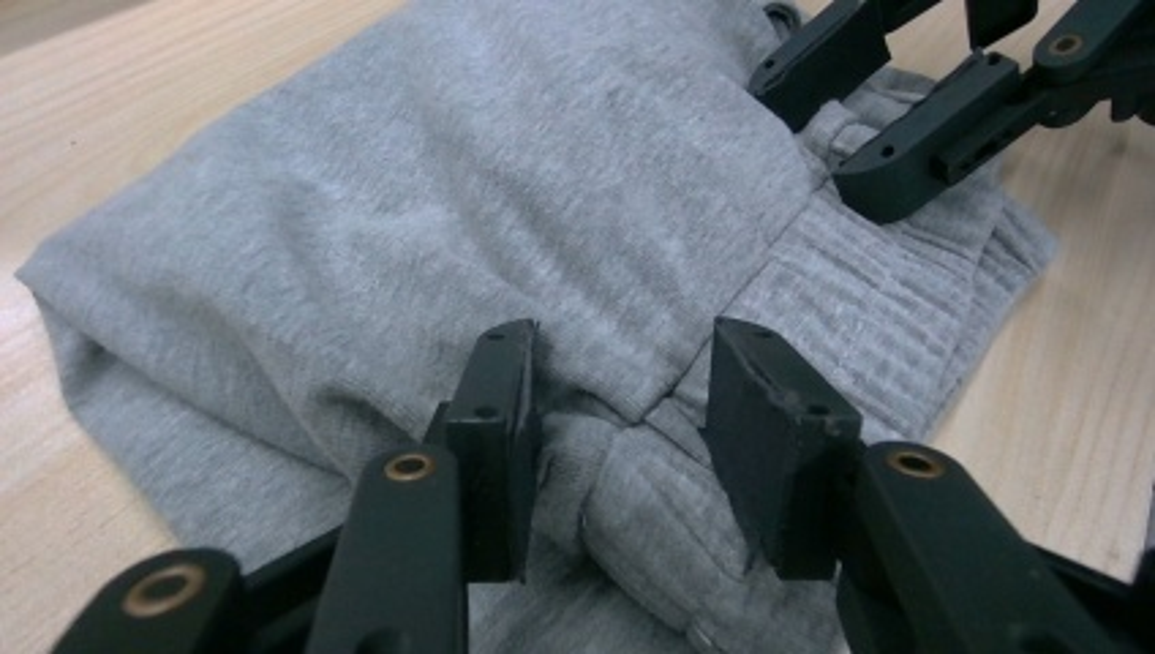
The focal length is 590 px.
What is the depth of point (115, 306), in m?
0.114
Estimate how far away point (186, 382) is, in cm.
10.8
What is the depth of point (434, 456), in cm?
6.7
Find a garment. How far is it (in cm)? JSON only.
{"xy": [875, 328], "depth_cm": 10.9}
